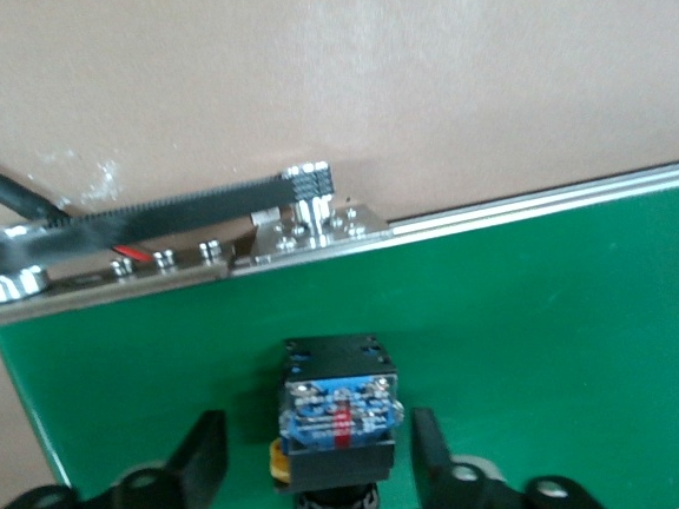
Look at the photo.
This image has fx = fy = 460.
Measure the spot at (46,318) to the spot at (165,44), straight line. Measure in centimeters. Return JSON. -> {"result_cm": 11.7}
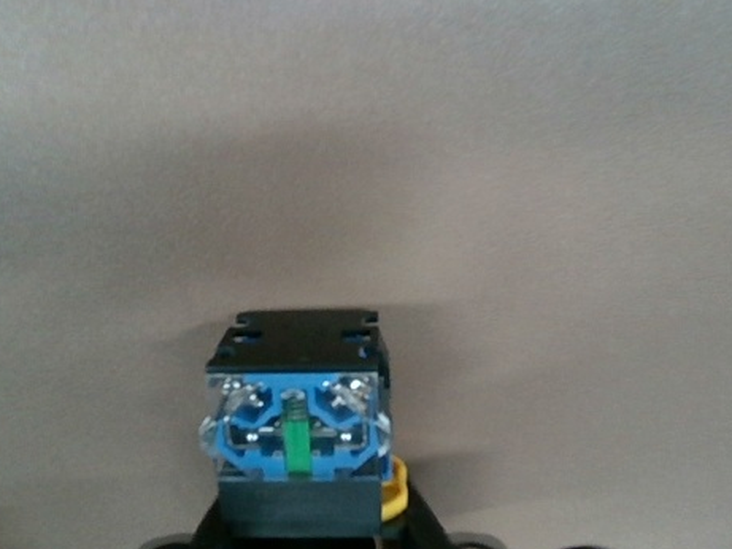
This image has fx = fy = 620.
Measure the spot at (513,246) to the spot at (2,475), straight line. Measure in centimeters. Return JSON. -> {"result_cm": 13.4}
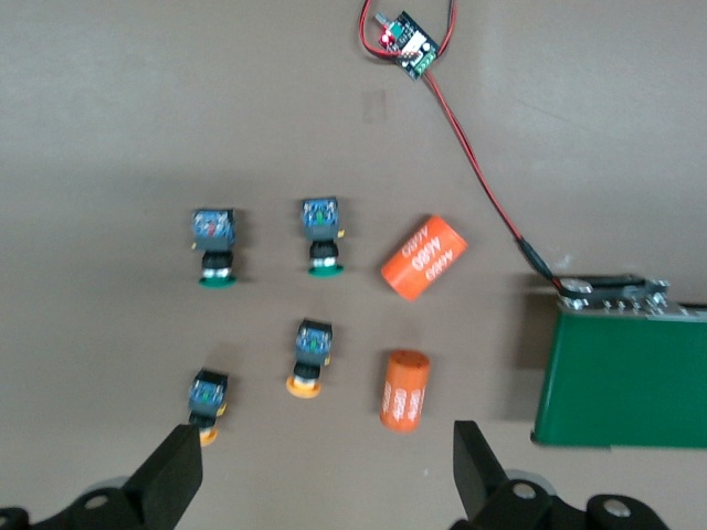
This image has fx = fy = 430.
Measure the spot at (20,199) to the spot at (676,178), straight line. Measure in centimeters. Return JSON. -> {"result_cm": 66.7}
